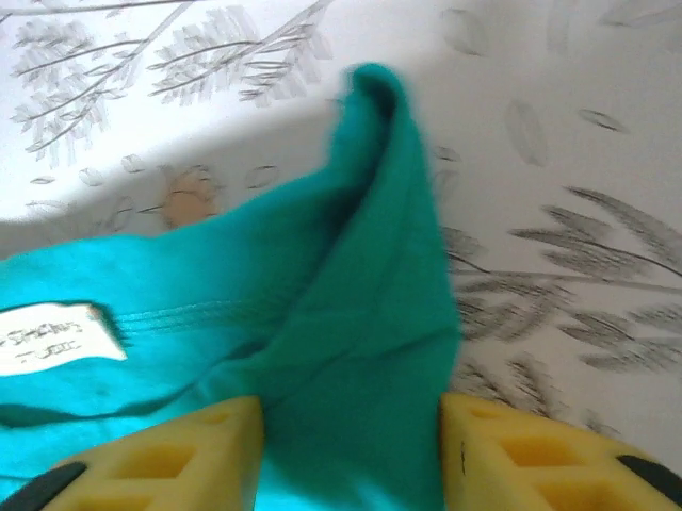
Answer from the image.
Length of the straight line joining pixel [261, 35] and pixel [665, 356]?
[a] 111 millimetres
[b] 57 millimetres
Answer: [a]
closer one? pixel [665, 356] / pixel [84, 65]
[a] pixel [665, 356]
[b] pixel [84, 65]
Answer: [a]
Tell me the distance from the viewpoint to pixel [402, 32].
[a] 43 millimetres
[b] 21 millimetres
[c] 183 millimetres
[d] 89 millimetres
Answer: [d]
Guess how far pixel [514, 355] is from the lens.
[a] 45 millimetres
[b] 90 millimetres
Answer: [b]
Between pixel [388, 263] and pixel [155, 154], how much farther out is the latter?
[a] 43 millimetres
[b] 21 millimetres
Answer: [b]
